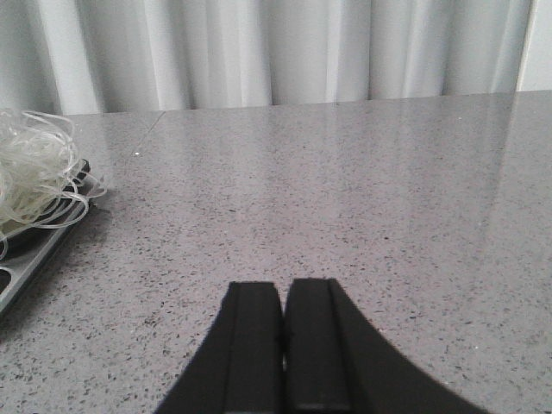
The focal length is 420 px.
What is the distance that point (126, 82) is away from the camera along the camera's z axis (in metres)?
0.70

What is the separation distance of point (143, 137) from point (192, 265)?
31.6cm

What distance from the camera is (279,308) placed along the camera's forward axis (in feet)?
0.32

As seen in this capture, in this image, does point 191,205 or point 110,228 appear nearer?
point 110,228

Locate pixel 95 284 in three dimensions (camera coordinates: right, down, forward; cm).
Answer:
(-11.3, 5.6, 27.3)

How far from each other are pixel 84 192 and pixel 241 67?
1.270ft

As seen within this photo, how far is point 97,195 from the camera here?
1.284 ft

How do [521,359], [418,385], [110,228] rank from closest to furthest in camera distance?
[418,385] → [521,359] → [110,228]

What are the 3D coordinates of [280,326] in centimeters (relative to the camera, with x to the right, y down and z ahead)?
(0.2, 2.8, 9.3)

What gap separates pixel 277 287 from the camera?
0.857ft

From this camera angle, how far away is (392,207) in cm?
34.9

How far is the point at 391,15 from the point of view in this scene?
0.66 m

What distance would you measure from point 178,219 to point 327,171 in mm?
160

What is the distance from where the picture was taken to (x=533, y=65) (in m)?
0.67

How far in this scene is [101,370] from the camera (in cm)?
20.9

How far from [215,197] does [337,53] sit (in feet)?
1.27

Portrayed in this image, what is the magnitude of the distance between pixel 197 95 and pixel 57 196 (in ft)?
1.40

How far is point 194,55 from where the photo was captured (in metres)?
0.68

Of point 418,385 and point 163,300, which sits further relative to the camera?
point 163,300

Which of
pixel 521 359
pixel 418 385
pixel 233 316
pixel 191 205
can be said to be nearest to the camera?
pixel 418 385

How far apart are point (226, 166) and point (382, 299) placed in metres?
0.25

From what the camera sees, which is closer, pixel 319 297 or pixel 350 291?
pixel 319 297

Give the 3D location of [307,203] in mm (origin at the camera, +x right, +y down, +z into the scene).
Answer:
(29, 6, 362)
